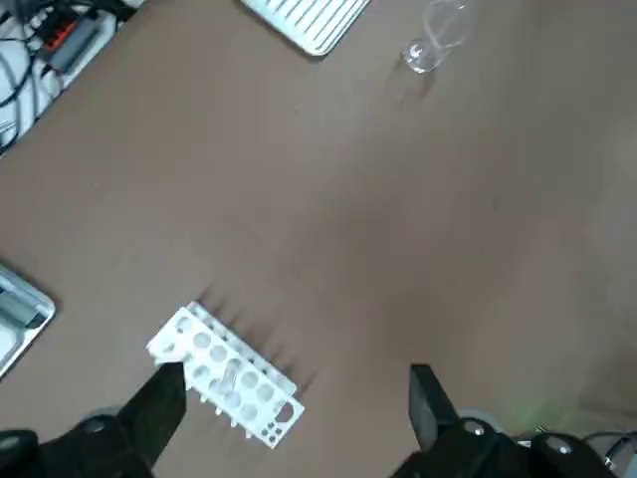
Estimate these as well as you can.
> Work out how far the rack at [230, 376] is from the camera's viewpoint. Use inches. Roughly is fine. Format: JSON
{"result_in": 21}
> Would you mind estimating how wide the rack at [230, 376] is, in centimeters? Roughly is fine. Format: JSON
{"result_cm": 11}
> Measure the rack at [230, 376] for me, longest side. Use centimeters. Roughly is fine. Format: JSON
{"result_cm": 22}
